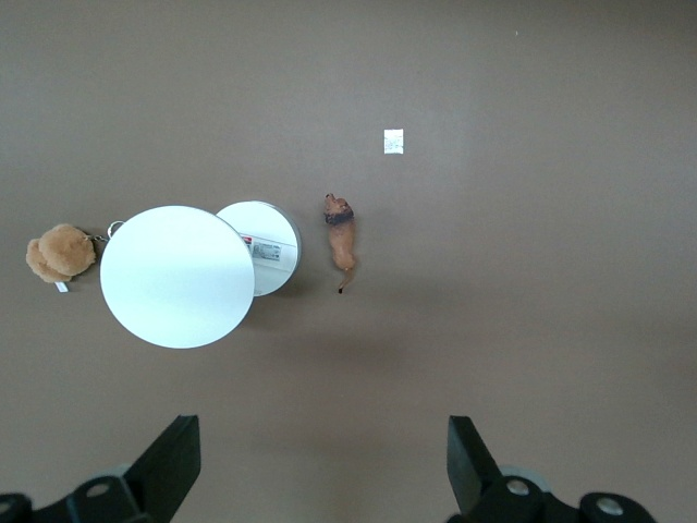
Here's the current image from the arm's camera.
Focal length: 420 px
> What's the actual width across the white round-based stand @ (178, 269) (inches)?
4.7 inches.
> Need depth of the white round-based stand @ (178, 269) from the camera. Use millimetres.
332 millimetres.
